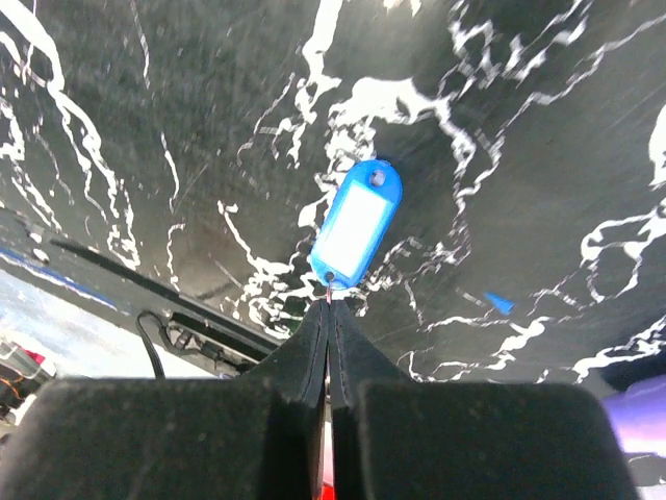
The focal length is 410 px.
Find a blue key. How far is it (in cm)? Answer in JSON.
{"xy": [356, 234], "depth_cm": 14.1}
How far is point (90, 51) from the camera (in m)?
0.152
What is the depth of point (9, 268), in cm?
40.2
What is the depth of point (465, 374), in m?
0.238
